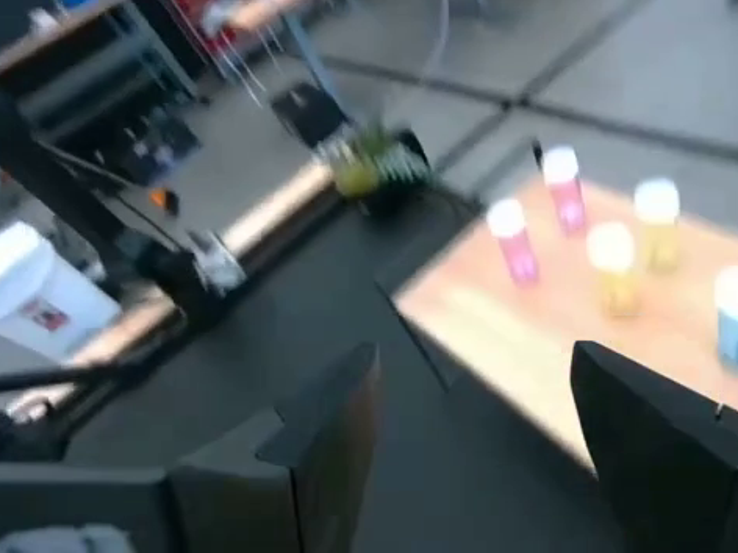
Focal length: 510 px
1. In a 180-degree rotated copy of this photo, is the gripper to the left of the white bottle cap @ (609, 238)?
No
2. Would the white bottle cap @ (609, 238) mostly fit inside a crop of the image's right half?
Yes
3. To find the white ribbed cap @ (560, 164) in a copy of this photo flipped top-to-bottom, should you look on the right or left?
Right
